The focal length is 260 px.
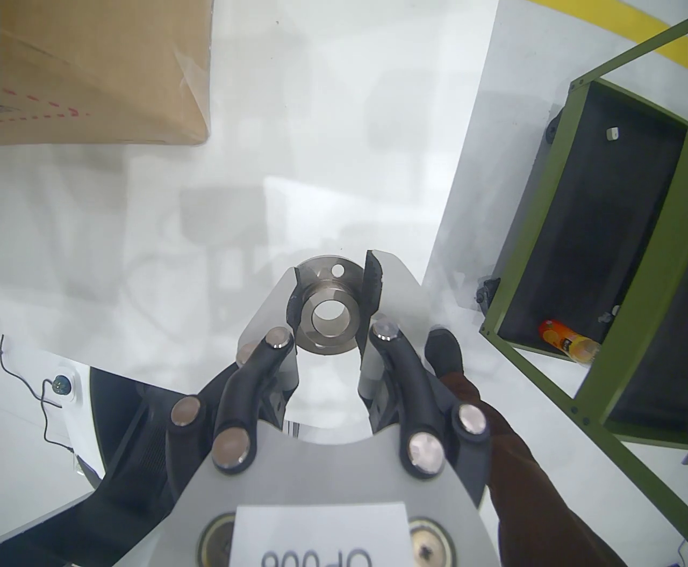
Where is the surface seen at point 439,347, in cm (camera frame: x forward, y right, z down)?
(75.9, 32.4, 21.4)

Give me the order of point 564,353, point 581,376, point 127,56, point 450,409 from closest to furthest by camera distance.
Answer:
point 450,409, point 127,56, point 564,353, point 581,376

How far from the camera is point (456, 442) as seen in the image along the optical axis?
6.2cm

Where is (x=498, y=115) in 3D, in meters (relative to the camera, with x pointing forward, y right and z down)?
(0.669, 0.463, -0.442)

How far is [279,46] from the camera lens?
145 millimetres

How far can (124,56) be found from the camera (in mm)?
89

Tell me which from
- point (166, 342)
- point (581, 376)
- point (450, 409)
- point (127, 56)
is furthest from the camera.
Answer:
point (581, 376)

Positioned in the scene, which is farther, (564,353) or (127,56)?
(564,353)

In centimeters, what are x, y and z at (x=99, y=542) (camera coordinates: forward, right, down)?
(39.8, -40.7, 47.3)

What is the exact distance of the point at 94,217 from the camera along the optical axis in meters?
0.182

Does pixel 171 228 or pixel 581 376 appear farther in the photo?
pixel 581 376

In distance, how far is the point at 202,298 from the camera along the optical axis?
0.190 meters

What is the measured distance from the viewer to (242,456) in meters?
0.054

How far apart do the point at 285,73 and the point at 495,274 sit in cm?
82.7

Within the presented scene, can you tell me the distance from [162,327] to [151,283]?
35 millimetres

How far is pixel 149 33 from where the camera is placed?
9.8cm

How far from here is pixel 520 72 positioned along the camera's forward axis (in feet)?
2.089

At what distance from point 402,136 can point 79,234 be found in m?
0.240

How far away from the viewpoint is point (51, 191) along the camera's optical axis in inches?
7.10

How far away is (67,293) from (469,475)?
287 mm

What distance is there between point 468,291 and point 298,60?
802 millimetres

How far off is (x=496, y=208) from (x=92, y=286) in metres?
0.879
